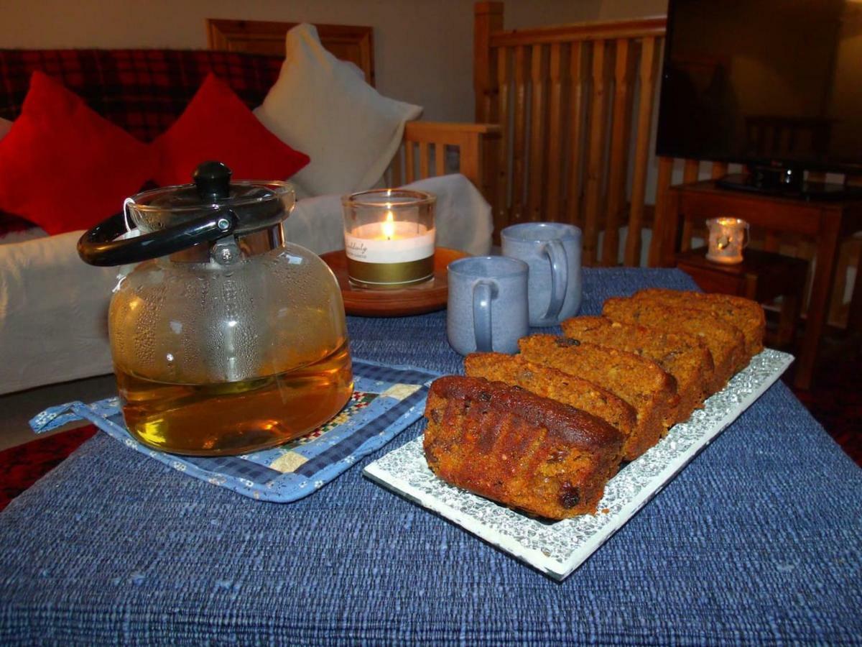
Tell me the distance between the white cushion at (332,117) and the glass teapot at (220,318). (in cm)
134.7
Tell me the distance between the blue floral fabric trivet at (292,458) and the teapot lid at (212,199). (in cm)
17.7
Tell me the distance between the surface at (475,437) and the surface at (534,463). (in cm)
4.3
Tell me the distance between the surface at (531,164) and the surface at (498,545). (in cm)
215.3
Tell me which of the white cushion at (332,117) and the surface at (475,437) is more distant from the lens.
white cushion at (332,117)
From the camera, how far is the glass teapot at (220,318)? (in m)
0.587
